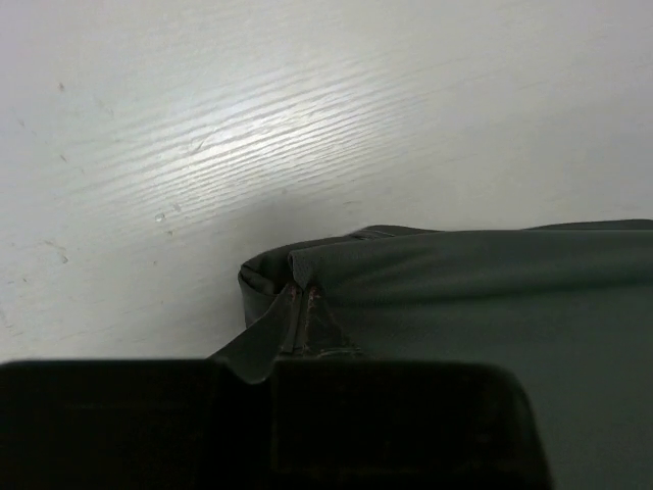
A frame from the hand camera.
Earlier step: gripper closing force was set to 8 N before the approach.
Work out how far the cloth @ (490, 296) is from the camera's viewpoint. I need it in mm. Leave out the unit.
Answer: 189
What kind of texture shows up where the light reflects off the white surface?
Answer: Fine, roughly parallel grain-like lines show up in the reflection.
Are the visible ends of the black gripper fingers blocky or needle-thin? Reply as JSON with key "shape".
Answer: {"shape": "blocky"}
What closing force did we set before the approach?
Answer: The closing force was set to 8 N.
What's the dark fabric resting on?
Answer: The dark fabric is resting on a white surface.
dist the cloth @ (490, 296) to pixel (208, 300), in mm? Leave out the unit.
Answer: 129
